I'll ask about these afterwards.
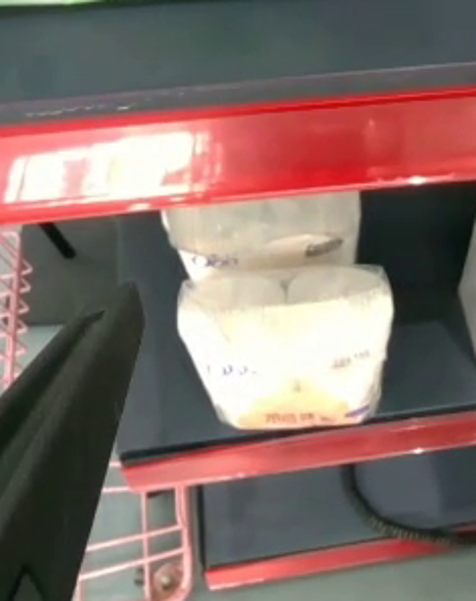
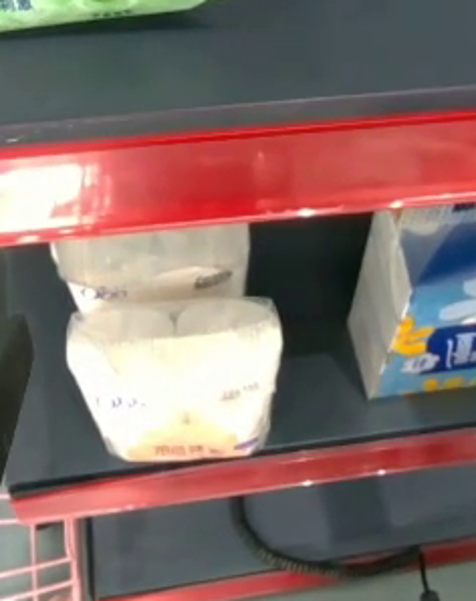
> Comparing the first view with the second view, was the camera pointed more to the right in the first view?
No
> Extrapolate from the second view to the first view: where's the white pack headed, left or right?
Right
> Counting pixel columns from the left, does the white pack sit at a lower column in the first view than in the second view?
No
